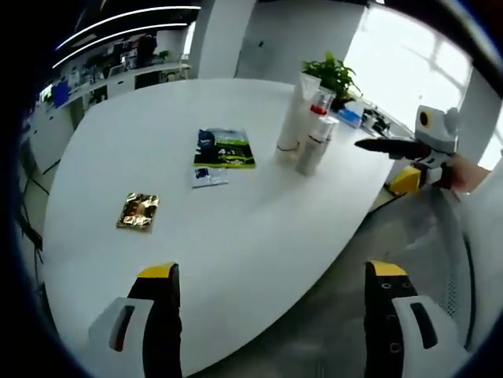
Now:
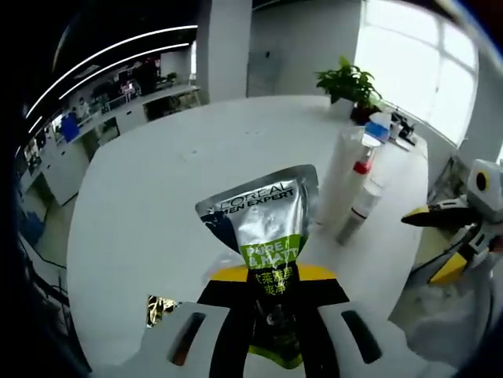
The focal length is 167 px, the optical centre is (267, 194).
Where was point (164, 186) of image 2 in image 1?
[157, 125]
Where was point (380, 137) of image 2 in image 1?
[352, 123]
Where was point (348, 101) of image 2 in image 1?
[328, 90]
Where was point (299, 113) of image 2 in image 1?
[280, 94]
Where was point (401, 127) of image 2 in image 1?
[375, 120]
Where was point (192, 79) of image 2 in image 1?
[183, 59]
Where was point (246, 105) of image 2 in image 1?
[231, 83]
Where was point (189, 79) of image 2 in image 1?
[181, 59]
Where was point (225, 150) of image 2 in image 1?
[211, 108]
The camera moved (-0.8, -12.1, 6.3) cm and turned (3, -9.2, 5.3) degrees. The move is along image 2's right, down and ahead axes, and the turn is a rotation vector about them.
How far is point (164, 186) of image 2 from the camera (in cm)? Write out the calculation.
Same point in image 1: (157, 125)
Lens distortion: too large to triangulate
Depth by eye: about 34.1 cm
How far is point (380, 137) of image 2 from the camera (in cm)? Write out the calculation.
Same point in image 1: (352, 123)
Lens distortion: too large to triangulate
Depth by eye: about 65.1 cm
